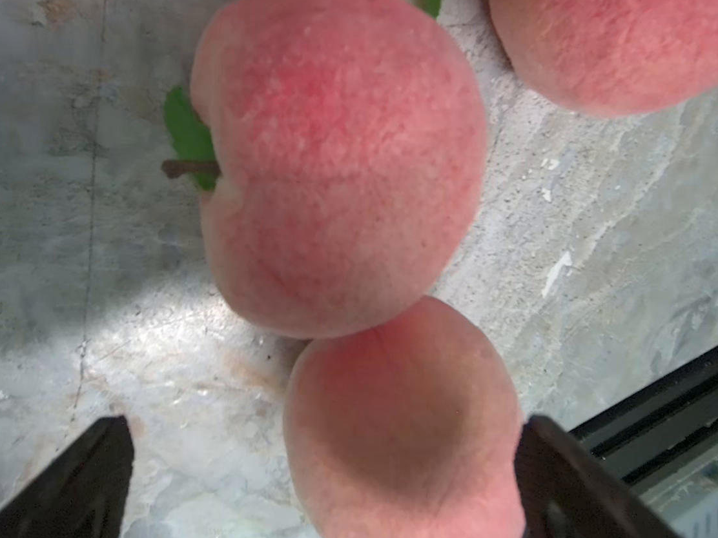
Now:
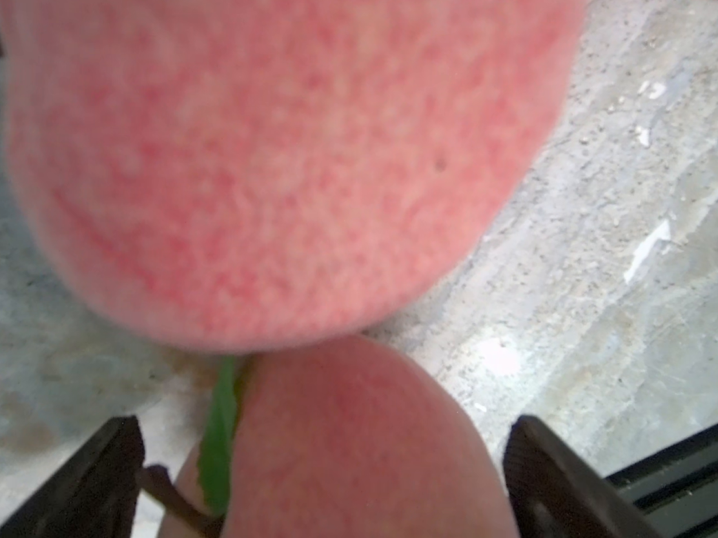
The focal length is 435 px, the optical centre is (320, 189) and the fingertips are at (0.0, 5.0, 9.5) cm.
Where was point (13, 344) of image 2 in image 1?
[123, 357]
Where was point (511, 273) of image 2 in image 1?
[462, 293]
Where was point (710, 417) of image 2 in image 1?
[613, 397]
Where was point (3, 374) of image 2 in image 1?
[114, 380]
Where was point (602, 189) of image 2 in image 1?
[522, 232]
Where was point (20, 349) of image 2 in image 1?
[127, 361]
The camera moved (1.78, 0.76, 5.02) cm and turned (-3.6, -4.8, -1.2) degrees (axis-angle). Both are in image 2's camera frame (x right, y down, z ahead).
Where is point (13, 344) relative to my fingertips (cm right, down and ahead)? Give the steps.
Match in image 1: (123, 357)
Lens distortion: small
Without the rotation = (123, 357) rotated by (3.6, 4.8, 1.2) degrees = (166, 318)
Shift in x = 166 - 13 = 153 px
Pixels from centre = 166 - 320 = -154 px
Depth = (focal length × move right - pixels from centre × move ahead) / shift = (435 × 1.78 - (-154) × 5.02) / 153 = (774.3 - (-773.08)) / 153 = 1547.38 / 153 = 10.1 cm
Right of the camera ≈ -7.1 cm
Down from the camera ≈ 3.4 cm
Offset = (right, down, depth) - fingertips = (-7.1, 3.4, 10.1) - (0.0, 5.0, 9.5) = (-7.1, -1.6, 0.6) cm
Would the fingertips close on that exact spot? no
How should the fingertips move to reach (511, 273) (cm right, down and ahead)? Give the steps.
Match in image 1: (462, 293)
Lens distortion: small, but non-square pixels can throw off triangulation
Depth by eye ≈ 12.9 cm
Right of the camera ≈ 5.7 cm
Down from the camera ≈ 2.3 cm
Offset = (right, down, depth) - fingertips = (5.7, 2.3, 12.9) - (0.0, 5.0, 9.5) = (5.7, -2.7, 3.4) cm
Would the fingertips close on that exact spot? no
